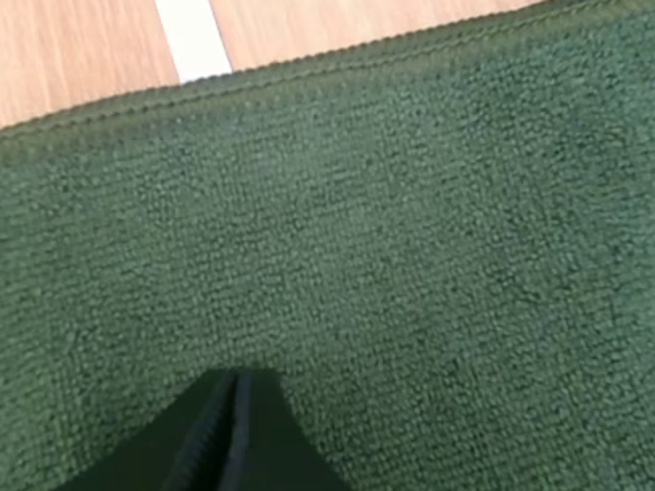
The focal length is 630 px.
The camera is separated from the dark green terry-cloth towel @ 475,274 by 14.0cm.
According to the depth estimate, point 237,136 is 14.0cm from the camera.
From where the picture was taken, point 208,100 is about 14.0cm away.
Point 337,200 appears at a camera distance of 14.0cm.
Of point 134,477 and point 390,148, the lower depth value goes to point 134,477.
